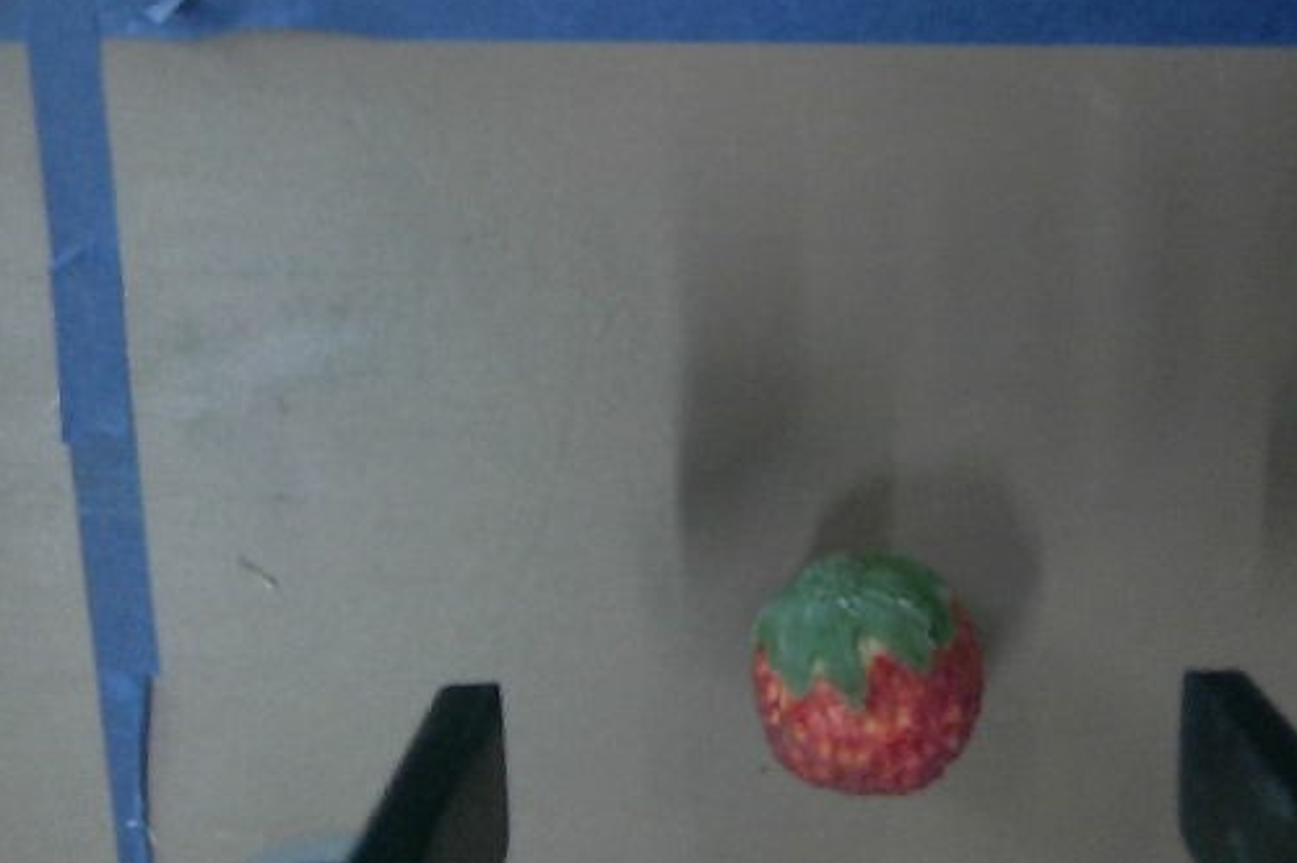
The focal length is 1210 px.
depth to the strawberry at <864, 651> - 16 centimetres
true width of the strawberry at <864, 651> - 3 centimetres
